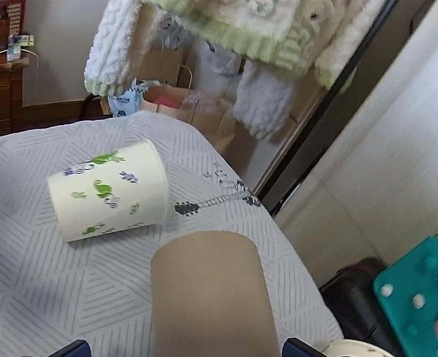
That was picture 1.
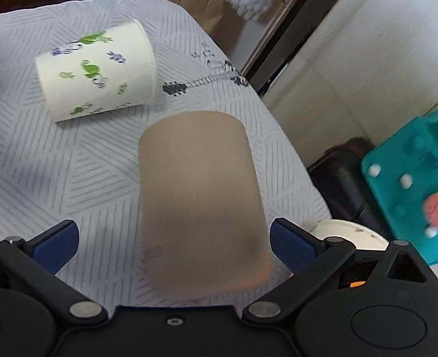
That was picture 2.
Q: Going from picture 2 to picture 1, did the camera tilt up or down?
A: up
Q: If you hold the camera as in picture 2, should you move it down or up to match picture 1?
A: up
